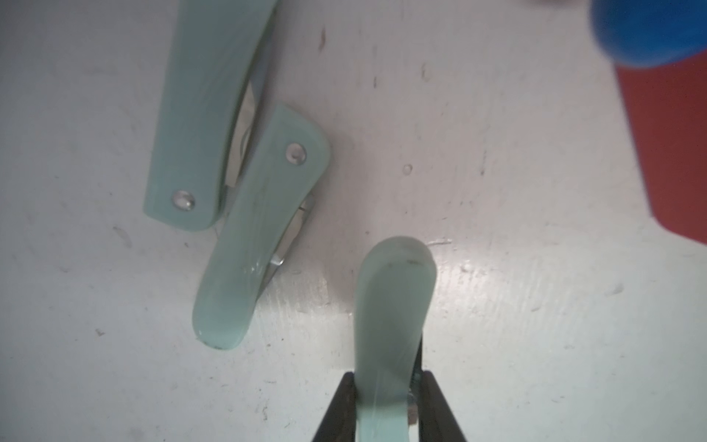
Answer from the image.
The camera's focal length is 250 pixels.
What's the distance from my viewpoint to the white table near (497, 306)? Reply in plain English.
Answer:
The distance from the camera to the white table near (497, 306) is 0.117 meters.
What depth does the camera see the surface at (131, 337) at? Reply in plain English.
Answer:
By my estimate, the surface at (131, 337) is 0.108 meters from the camera.
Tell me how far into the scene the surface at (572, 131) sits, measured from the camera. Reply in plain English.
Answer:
In camera coordinates, the surface at (572, 131) has a depth of 0.090 meters.
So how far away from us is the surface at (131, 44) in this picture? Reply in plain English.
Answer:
By my estimate, the surface at (131, 44) is 0.073 meters from the camera.
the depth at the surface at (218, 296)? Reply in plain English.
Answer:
The depth of the surface at (218, 296) is 0.094 meters.
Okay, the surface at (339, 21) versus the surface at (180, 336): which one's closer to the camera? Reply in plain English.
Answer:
Looking at the surface at (339, 21) and the surface at (180, 336), the camera sits closer to the surface at (339, 21).
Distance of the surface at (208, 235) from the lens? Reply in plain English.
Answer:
From the viewpoint of this photo, the surface at (208, 235) is 0.095 meters away.
